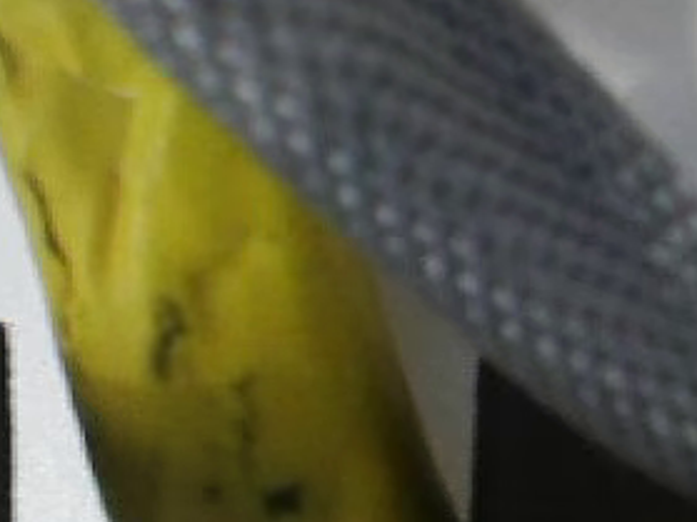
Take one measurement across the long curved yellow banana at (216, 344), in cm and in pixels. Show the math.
Physical span ≈ 2.8 cm
Edges: (74, 392), (377, 290)
Apparent span = √((377 - 74)² + (392 - 290)²) = 320 px
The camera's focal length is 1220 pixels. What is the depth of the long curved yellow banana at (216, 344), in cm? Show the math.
Distance = focal length · physical span / apparent span = 1220 · 2.8 / 320 = 10.7 cm
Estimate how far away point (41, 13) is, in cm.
10.2
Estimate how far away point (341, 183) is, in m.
0.099
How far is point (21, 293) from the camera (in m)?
0.161
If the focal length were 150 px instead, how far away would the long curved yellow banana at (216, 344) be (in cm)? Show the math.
Distance = focal length · physical span / apparent span = 150 · 2.8 / 320 = 1.3 cm
